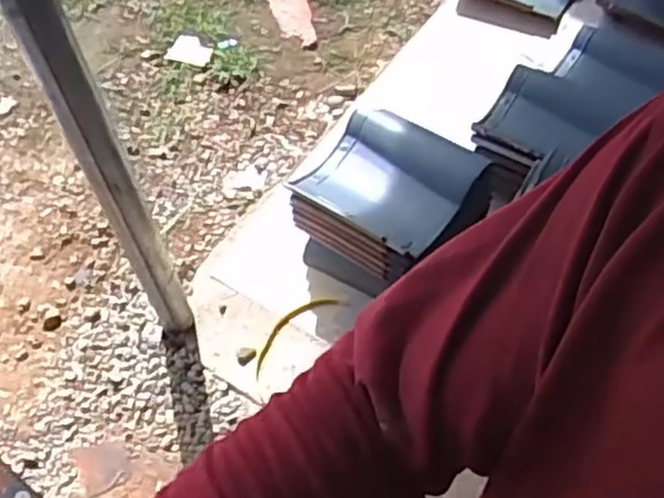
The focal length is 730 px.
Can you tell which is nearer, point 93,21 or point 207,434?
point 207,434

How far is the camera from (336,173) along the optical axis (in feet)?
5.155

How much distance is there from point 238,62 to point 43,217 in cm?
71.1

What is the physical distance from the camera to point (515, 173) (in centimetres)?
158.2

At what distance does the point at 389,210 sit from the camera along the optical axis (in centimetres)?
152.0

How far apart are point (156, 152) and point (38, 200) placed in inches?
12.41

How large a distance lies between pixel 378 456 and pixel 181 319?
1.231 metres

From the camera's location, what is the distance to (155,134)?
196.3cm

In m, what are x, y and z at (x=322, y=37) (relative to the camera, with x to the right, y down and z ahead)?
(-0.028, -0.634, 2.196)

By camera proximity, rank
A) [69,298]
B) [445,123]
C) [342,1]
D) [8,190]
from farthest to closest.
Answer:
1. [342,1]
2. [445,123]
3. [8,190]
4. [69,298]

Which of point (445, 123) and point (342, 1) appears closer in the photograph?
point (445, 123)

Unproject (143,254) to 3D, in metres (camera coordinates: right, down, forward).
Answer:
(-0.358, 0.010, 1.396)

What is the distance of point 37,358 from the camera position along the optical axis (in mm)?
1569

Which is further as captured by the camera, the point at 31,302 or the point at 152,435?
the point at 31,302

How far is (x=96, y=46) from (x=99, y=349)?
998mm

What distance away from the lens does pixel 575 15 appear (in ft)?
6.990

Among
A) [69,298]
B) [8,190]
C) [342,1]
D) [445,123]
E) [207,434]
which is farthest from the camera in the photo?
[342,1]

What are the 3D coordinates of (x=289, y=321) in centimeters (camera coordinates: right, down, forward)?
(-9.3, 15.9, 160.7)

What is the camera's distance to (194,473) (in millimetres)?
370

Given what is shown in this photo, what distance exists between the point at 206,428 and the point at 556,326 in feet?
4.239

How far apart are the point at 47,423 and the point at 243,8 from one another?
137.1 centimetres

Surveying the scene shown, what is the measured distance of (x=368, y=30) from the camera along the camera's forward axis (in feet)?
7.337

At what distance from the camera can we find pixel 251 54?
2.139m
